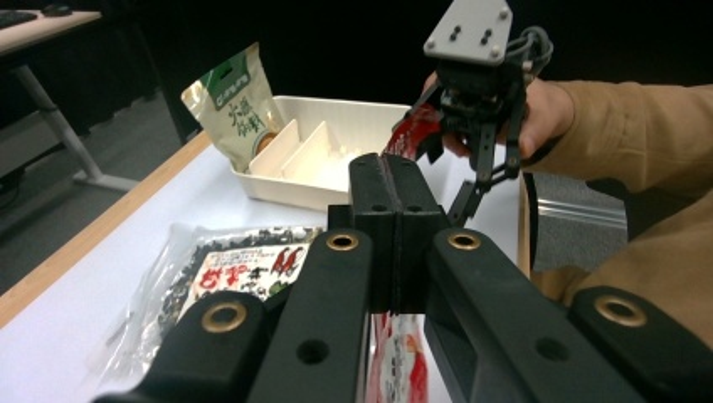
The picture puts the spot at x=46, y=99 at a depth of 149.3 cm.
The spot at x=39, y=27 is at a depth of 111.9 cm.
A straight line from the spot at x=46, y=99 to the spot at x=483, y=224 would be 183.5 cm long.
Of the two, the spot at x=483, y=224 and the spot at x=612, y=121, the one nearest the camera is the spot at x=612, y=121.
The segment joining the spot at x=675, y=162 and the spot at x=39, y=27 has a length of 157.6 cm.
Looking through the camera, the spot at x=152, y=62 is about 137.5 cm away.
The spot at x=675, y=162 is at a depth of 33.3 cm.
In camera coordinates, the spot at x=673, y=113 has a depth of 32.4 cm.
